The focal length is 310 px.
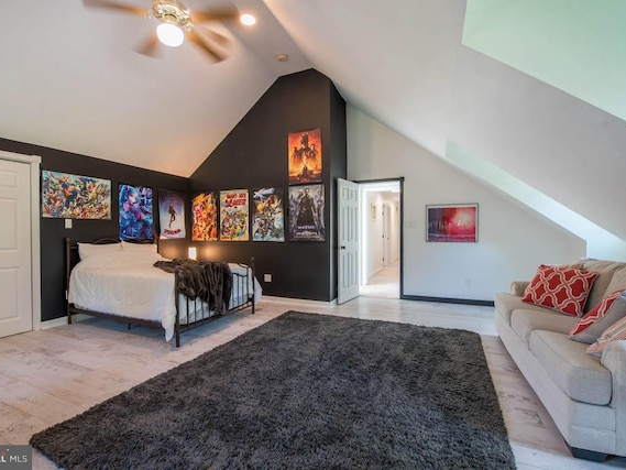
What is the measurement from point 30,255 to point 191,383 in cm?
304

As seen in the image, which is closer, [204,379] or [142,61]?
[204,379]

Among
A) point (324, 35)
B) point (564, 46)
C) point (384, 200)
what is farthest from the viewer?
point (384, 200)

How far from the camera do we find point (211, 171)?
5839 mm

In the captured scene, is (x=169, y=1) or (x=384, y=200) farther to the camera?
(x=384, y=200)

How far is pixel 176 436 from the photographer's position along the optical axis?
1796mm

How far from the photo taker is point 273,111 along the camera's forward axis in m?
5.29

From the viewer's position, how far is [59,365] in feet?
9.12

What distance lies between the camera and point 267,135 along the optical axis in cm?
534

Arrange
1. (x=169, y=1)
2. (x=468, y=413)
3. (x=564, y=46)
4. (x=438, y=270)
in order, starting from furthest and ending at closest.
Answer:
(x=438, y=270) > (x=169, y=1) > (x=468, y=413) > (x=564, y=46)

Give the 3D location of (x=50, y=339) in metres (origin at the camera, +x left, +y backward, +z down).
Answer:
(3.04, -3.48, 1.21)

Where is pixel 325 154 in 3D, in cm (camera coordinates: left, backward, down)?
(-19, -490, -129)

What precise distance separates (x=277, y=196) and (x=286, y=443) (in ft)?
13.0

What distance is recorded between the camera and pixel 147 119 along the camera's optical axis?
440 cm

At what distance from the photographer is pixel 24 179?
3688 mm

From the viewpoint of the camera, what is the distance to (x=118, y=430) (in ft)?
6.01

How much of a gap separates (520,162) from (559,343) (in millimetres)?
1657

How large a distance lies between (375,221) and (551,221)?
4.46 m

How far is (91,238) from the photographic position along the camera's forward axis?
14.5 ft

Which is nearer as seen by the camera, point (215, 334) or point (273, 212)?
point (215, 334)

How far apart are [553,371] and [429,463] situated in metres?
0.93

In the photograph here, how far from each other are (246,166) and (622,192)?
4.83 meters

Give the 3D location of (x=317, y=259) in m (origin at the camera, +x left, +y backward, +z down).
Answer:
(-0.07, -4.97, 0.39)
